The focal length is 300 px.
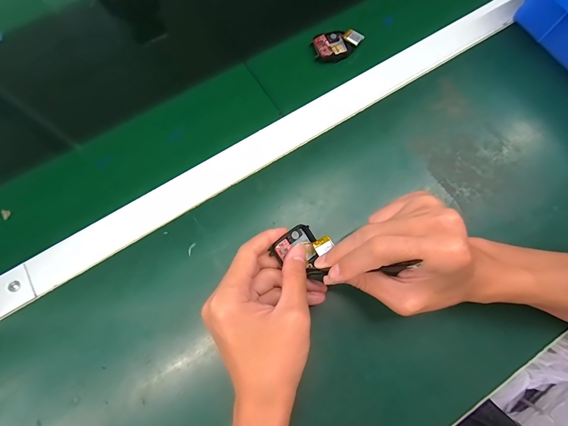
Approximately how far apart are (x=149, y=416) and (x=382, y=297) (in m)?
0.226

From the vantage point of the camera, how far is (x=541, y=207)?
1.043ft

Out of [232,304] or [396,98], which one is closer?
[232,304]

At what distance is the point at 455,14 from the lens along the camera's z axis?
50.6cm

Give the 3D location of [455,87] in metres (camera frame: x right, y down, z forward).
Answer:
(0.205, -0.150, 0.358)

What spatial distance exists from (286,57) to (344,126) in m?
0.125

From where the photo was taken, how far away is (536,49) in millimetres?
370

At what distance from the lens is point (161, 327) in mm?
282

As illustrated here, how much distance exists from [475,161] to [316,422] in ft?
1.009

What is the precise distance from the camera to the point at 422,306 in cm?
22.3

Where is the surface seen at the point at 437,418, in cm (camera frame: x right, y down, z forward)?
(13.1, 17.6, 25.7)

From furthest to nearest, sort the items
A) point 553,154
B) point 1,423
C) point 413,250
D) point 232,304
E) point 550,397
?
point 550,397 > point 553,154 > point 1,423 > point 232,304 > point 413,250

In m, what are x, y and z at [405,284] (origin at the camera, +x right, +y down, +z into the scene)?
(0.091, 0.053, 0.224)

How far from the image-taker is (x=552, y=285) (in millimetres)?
241

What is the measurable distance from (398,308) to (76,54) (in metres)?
0.985

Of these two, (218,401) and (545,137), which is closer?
(218,401)

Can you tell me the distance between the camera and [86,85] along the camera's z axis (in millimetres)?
824

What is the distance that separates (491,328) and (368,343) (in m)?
0.115

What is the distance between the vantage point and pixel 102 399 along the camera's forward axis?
0.267 metres

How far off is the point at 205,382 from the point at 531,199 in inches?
14.94

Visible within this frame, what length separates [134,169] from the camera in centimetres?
38.2

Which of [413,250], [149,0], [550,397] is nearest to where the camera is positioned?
[413,250]
